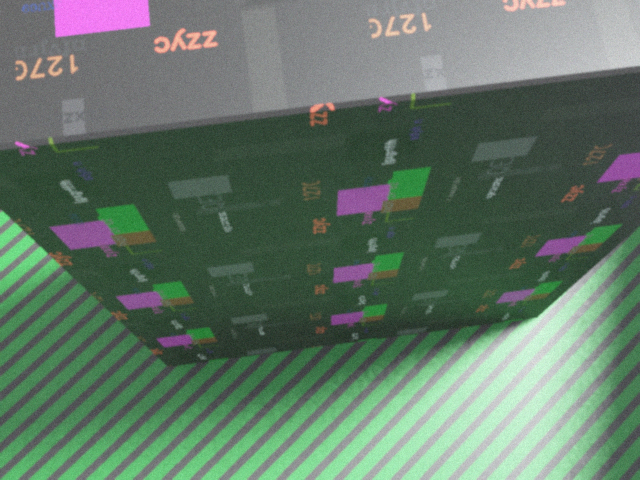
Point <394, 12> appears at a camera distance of 151 mm.
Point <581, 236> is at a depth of 246 mm.
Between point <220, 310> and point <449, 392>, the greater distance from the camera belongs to point <449, 392>.
